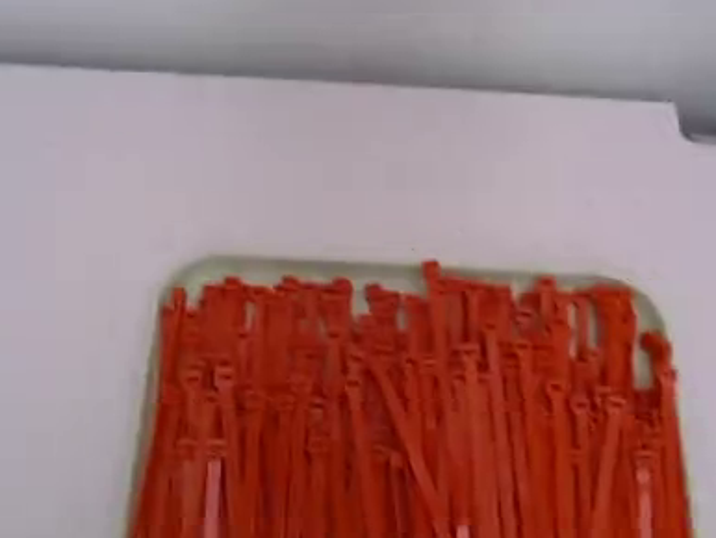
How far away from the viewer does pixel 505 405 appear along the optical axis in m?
0.34

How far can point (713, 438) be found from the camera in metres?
0.36

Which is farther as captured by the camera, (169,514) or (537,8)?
(537,8)

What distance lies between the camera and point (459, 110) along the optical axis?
17.86 inches

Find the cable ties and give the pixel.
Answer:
(407, 527)

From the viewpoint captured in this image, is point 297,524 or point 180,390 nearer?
point 297,524

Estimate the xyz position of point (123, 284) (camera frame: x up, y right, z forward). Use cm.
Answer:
(-0.9, -12.3, 38.1)

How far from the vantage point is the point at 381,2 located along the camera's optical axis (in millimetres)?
435

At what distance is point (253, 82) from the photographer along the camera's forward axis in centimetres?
45.5

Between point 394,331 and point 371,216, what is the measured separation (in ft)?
0.25

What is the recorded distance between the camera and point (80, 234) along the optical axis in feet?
1.30

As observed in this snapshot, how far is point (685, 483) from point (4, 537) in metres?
0.32

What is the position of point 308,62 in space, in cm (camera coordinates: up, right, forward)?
(13.0, -3.1, 47.4)

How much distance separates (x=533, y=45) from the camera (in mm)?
459

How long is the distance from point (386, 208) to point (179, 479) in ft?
0.61

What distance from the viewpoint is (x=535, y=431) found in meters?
0.34

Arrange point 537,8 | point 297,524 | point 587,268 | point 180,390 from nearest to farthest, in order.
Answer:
point 297,524
point 180,390
point 587,268
point 537,8

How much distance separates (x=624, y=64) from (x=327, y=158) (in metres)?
0.20
